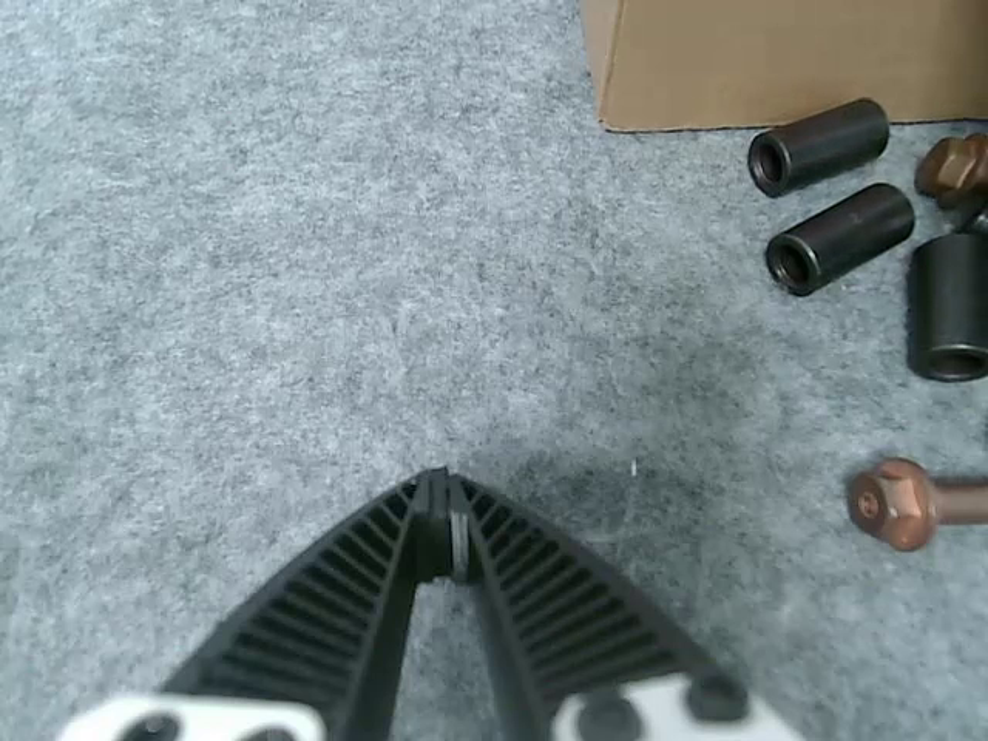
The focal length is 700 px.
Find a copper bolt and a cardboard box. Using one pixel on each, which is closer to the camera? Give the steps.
Copper bolt: at (897, 505), depth ≈ 14.9 cm
Cardboard box: at (673, 62), depth ≈ 19.1 cm
Comparison: 14.9 < 19.1
Closer to the camera: copper bolt
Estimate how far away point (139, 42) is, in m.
0.232
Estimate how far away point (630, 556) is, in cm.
16.0
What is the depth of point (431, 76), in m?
0.226
